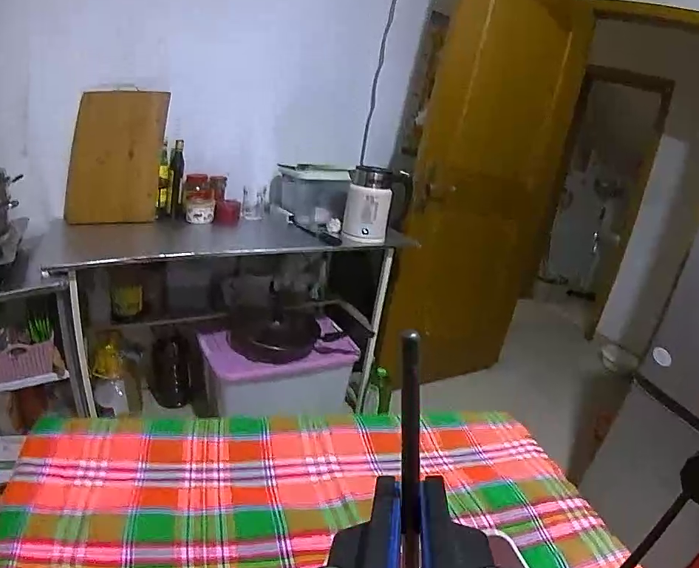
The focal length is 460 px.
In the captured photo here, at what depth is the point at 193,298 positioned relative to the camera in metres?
1.584

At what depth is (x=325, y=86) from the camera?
1.653m

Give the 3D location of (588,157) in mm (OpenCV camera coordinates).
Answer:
(1960, -1161, 3393)

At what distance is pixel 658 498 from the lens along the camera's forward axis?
996 mm

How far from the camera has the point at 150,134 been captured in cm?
135.8

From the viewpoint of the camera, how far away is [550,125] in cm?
183.3

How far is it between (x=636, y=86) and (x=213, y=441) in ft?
11.215

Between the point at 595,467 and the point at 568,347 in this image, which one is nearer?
the point at 595,467

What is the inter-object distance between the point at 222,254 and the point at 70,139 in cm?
73.1

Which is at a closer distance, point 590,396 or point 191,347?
point 191,347

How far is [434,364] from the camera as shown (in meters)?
2.045

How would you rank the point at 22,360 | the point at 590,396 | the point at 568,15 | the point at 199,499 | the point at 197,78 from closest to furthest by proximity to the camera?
the point at 199,499
the point at 22,360
the point at 197,78
the point at 568,15
the point at 590,396

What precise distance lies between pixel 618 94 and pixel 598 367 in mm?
2170

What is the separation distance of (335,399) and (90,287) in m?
0.964

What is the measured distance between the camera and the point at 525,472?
0.557 meters

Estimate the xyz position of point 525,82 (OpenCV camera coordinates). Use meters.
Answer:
(0.684, -0.870, 1.661)

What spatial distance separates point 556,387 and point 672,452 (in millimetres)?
1271

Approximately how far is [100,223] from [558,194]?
3236 millimetres

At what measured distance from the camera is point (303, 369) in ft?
4.885

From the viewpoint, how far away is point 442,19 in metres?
1.747

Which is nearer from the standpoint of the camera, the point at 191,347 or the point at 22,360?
the point at 22,360

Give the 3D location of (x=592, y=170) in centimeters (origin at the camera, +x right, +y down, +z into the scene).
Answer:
(205.3, -108.0, 348.2)

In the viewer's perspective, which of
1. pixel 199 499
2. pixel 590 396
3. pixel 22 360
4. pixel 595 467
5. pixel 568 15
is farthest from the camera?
pixel 590 396
